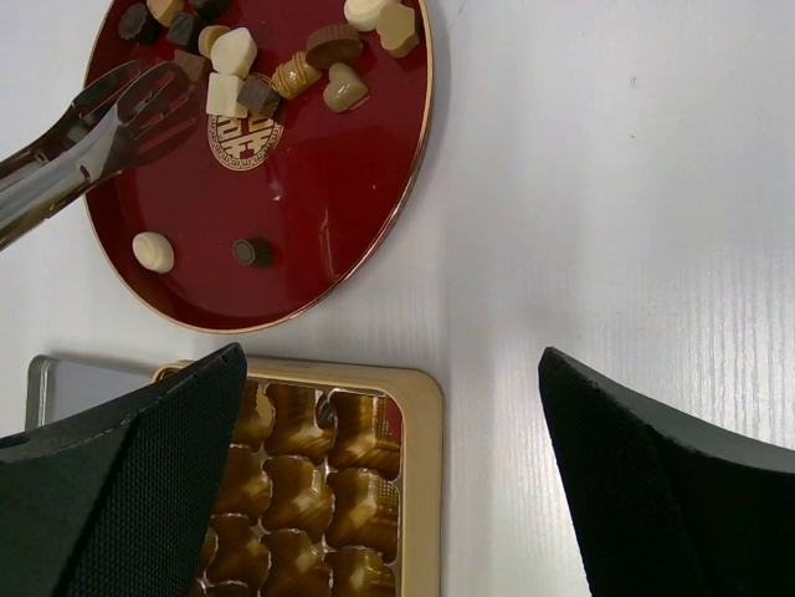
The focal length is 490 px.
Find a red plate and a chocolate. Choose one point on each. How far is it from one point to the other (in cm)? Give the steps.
Red plate: at (324, 198), depth: about 32.0 cm
Chocolate: at (332, 44), depth: about 29.8 cm
Offset in the image plane: about 9.1 cm
Depth offset = 32.0 - 29.8 = 2.2 cm
Straight-line distance = sqrt(offset in the image plane^2 + depth offset^2) = sqrt(9.1^2 + 2.2^2) = 9.4 cm
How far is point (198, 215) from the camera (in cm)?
36.6
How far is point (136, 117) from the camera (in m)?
0.253
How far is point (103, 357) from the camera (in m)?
0.413
